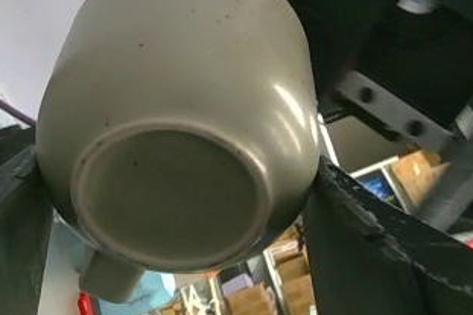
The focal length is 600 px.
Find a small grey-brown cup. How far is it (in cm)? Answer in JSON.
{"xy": [180, 134], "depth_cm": 10.9}
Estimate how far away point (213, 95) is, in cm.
11.0
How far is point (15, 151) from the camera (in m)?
0.460
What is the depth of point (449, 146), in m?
0.200
